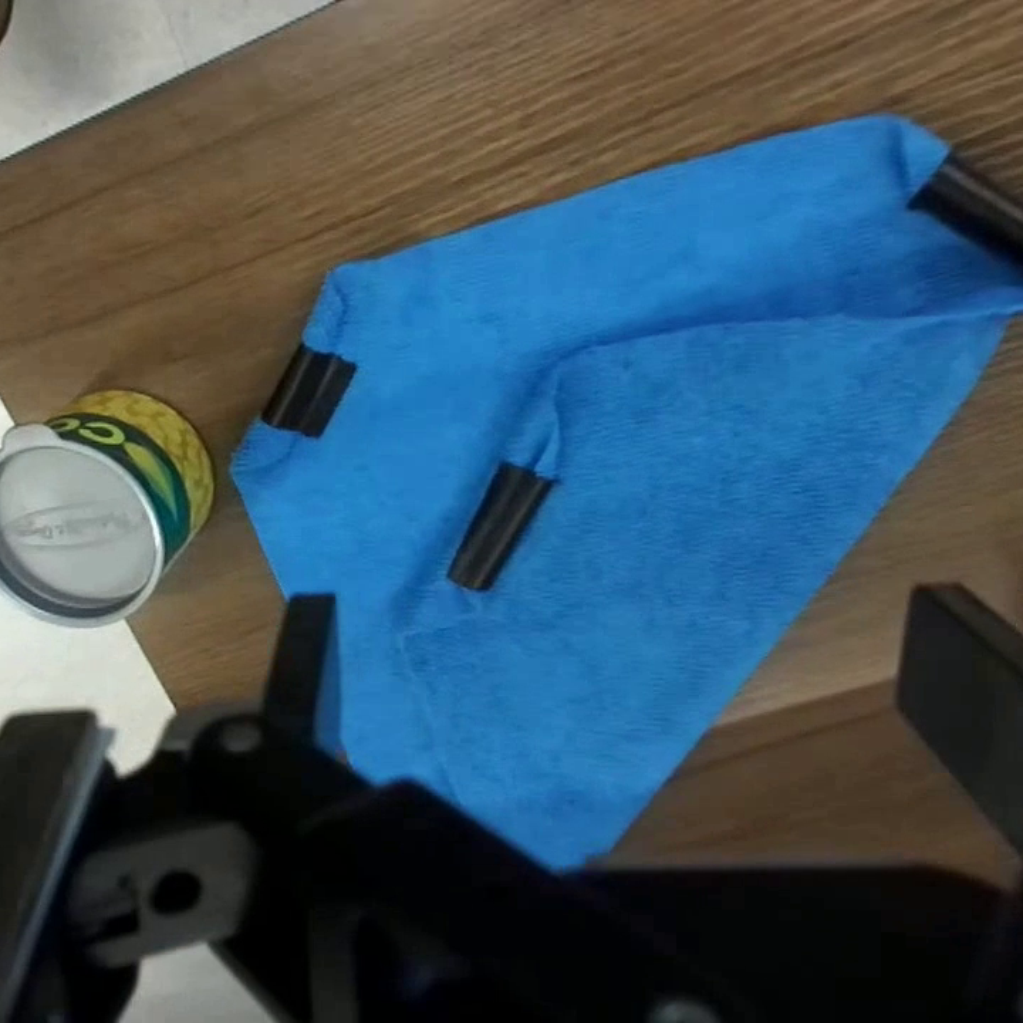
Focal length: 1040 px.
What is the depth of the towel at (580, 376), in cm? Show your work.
Real size ≈ 17.3 cm
Endpoints: (430, 241), (816, 588)
Size in the image = sqrt((816 - 430)^2 + (588 - 241)^2) = 519 px
Distance = focal length * real size / size in the image = 1040 * 17.3 / 519 = 34.7 cm
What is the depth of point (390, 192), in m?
0.329
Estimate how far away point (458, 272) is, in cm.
33.1
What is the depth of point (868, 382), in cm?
32.0
